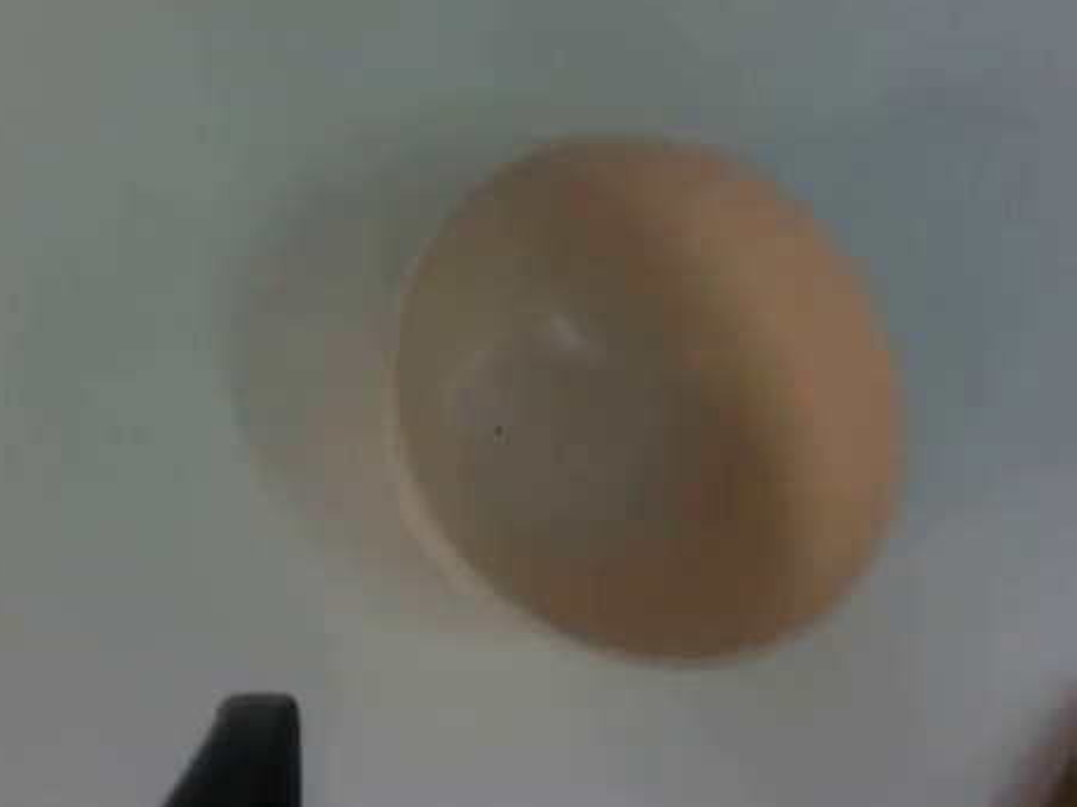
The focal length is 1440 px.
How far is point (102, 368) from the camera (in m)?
0.416
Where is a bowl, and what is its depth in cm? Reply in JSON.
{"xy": [647, 394], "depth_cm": 44.8}
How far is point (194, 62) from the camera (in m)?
0.453
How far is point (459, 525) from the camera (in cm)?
42.6
